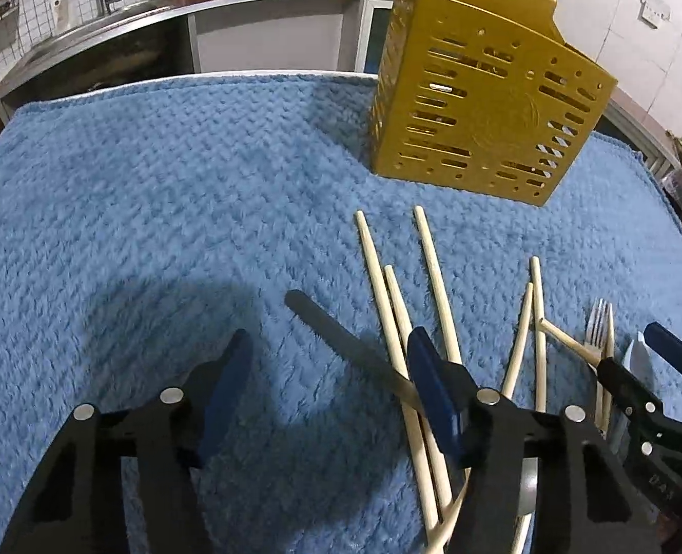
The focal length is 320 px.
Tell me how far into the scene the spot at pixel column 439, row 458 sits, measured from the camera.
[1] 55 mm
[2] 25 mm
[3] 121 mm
3
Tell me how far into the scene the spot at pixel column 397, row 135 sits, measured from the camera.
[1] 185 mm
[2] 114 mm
1
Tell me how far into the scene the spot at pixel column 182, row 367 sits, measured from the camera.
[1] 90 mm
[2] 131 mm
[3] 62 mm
2
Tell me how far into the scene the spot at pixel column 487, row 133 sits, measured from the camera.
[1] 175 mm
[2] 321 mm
1
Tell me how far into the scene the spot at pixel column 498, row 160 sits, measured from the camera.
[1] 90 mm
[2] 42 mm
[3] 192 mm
3
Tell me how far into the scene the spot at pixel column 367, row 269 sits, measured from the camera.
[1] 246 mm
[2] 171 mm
2
